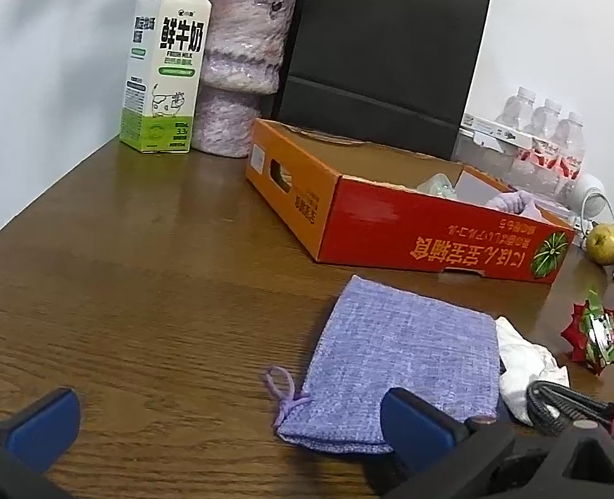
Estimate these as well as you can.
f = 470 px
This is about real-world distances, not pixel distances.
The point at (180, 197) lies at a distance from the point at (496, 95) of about 59.0 cm.
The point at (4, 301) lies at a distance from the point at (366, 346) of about 19.8 cm.
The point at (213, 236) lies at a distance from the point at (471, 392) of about 24.4 cm.
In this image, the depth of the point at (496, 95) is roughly 74.8 cm.
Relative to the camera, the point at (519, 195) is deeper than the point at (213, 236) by 14.4 cm.
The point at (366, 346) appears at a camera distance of 23.3 cm.
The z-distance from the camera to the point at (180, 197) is 44.2 cm.
